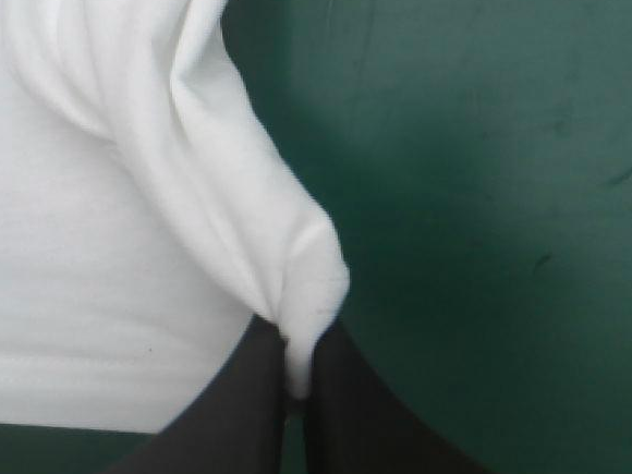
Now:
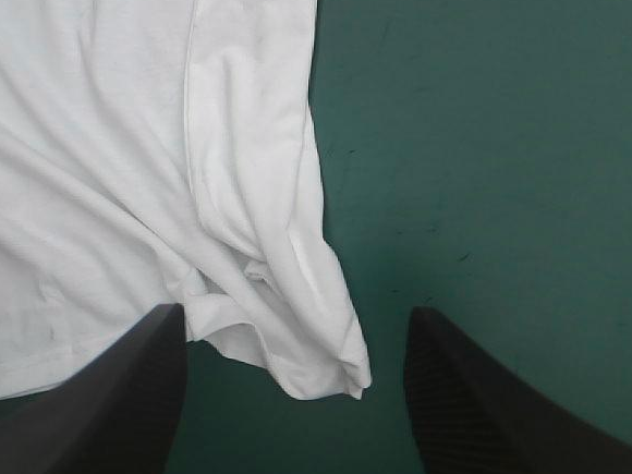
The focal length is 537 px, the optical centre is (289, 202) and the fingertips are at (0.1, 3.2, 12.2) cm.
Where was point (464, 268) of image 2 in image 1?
[621, 198]
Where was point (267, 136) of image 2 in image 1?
out of view
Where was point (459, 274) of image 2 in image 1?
[609, 209]
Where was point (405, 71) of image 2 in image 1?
out of view
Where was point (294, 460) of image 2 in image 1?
out of view
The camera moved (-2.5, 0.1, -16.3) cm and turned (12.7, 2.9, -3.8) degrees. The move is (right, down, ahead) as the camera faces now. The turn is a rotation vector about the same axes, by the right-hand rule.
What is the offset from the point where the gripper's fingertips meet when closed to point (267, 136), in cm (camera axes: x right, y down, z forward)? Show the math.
Match in image 1: out of view, so can't triangulate
Estimated depth ≈ 33.2 cm
Right of the camera = (x - centre x) × depth / focal length = (267 - 289) × 33.2 / 537 = -1.4 cm
Down from the camera = (y - centre y) × depth / focal length = (136 - 202) × 33.2 / 537 = -4.1 cm
From the fingertips = (right, down, depth) - fingertips = (-1.4, -4.1, 33.2) - (0.1, 3.2, 12.2) = (-1.5, -7.3, 21.0) cm
Would the fingertips close on that exact spot? no
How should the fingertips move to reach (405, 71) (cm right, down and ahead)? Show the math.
Match in image 1: out of view, so can't triangulate
Estimated depth ≈ 33.3 cm
Right of the camera = (x - centre x) × depth / focal length = (405 - 289) × 33.3 / 537 = 7.2 cm
Down from the camera = (y - centre y) × depth / focal length = (71 - 202) × 33.3 / 537 = -8.1 cm
From the fingertips = (right, down, depth) - fingertips = (7.2, -8.1, 33.3) - (0.1, 3.2, 12.2) = (7.1, -11.3, 21.1) cm
Would the fingertips close on that exact spot? no
